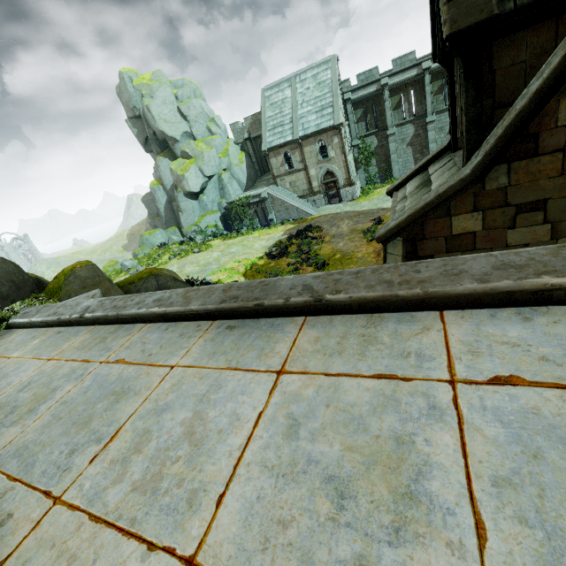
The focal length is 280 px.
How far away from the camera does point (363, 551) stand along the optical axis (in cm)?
129

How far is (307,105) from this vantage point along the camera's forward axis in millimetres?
28938

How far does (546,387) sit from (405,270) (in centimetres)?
144

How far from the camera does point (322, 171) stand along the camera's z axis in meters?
30.1

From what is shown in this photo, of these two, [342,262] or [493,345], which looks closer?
[493,345]

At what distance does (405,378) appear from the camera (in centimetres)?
202

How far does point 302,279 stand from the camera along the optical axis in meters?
3.41

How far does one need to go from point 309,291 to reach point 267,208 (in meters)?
29.6

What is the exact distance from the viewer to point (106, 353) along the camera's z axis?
384 cm

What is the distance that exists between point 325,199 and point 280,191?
16.7 feet

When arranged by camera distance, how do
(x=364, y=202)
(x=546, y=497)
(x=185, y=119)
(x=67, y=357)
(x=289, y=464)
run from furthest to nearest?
(x=185, y=119) > (x=364, y=202) > (x=67, y=357) > (x=289, y=464) > (x=546, y=497)

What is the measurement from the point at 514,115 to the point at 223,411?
6341 millimetres

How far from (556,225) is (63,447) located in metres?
8.26

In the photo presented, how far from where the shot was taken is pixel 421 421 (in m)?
1.72

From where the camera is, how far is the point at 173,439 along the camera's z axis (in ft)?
7.18

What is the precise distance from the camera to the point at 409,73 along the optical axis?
27.2m

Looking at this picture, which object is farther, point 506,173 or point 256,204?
point 256,204

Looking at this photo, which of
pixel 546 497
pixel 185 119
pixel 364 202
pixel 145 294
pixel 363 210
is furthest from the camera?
pixel 185 119

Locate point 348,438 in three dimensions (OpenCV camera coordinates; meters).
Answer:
(0.41, 0.97, 1.77)

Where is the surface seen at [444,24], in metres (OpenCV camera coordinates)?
(2.82, -4.52, 4.95)

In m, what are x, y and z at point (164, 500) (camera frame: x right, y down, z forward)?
(-0.75, 1.38, 1.79)

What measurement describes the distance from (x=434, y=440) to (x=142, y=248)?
3656 centimetres

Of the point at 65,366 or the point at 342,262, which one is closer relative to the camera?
the point at 65,366
